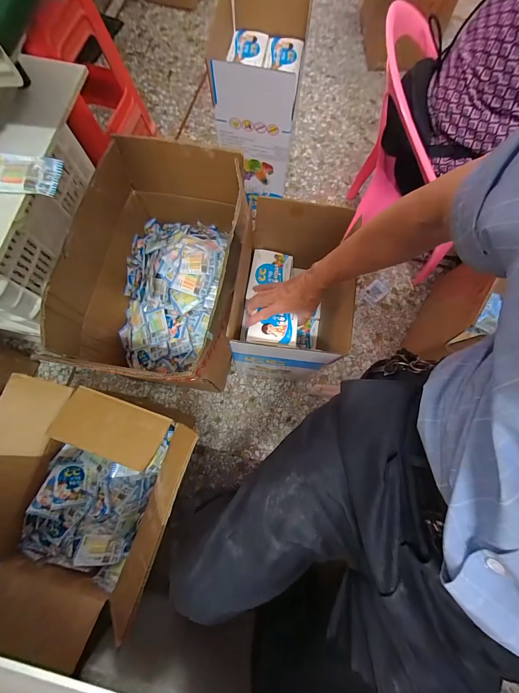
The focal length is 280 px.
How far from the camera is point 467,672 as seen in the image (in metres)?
0.31

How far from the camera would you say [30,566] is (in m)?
0.60

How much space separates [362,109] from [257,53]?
75.1 cm

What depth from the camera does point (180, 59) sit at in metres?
1.36

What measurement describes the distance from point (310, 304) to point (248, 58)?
82.2 cm

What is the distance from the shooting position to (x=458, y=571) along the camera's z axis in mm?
242

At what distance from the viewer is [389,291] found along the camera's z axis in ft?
3.45

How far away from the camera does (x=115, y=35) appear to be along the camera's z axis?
1425mm

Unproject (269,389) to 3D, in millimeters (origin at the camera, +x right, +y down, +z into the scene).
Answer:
(35, 144, 950)

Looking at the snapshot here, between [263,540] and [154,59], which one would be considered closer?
[263,540]

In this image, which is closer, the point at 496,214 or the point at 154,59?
the point at 496,214

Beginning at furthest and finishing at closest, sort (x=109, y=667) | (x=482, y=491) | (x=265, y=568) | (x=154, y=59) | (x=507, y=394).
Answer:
(x=154, y=59)
(x=109, y=667)
(x=265, y=568)
(x=482, y=491)
(x=507, y=394)

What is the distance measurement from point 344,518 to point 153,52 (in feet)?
6.57

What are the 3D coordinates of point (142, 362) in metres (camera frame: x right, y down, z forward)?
(-0.350, 0.049, 0.841)

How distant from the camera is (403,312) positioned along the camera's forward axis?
1038mm

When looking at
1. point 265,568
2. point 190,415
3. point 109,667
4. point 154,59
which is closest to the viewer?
point 265,568

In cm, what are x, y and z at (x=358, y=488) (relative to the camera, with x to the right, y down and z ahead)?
(12.5, 17.9, 35.4)

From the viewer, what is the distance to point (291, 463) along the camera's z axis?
38.4 centimetres

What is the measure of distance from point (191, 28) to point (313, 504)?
208.2 centimetres

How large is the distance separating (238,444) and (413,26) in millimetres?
1189

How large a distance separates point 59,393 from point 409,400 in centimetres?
73.5

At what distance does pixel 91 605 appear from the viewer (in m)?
0.56

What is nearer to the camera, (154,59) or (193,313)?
(193,313)
